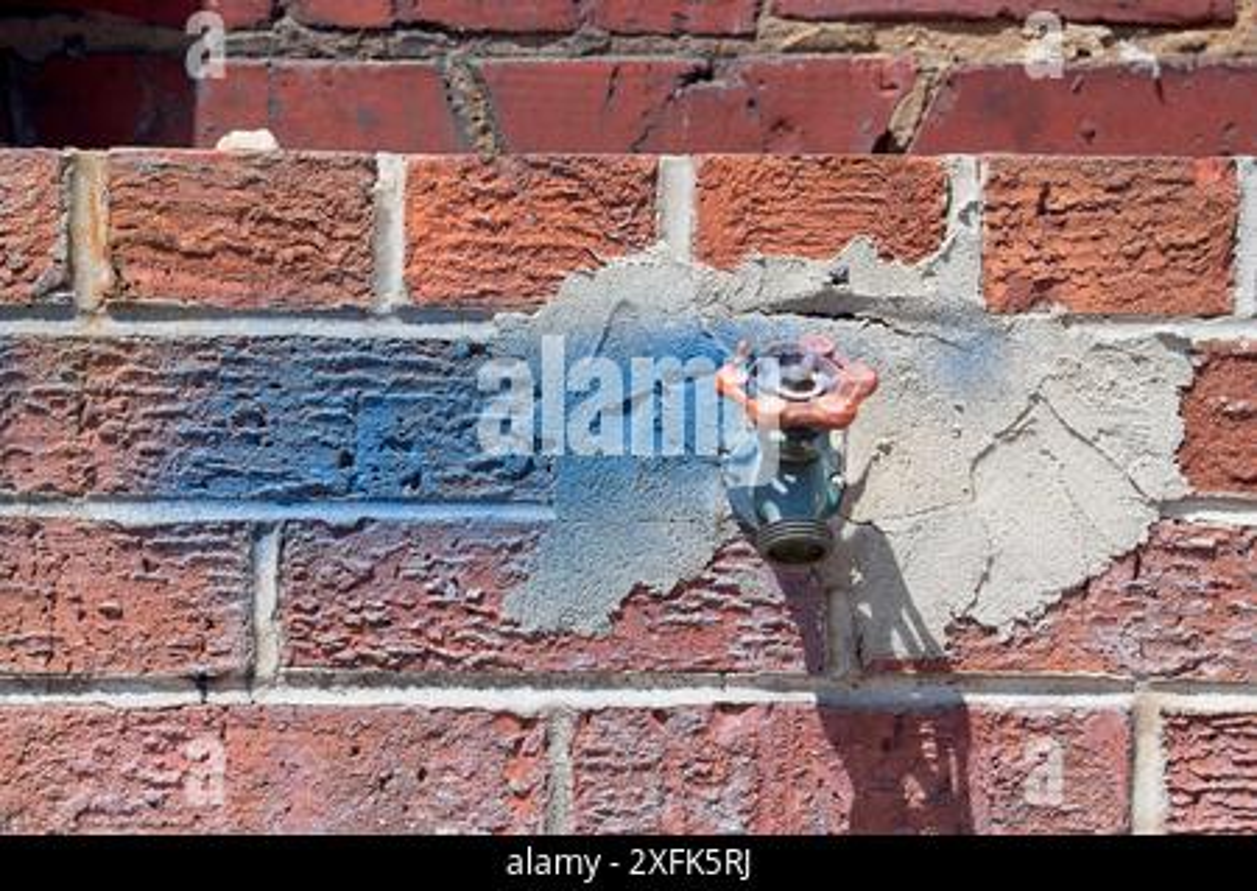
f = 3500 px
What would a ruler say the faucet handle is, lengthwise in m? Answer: 0.05
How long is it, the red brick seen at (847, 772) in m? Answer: 0.20
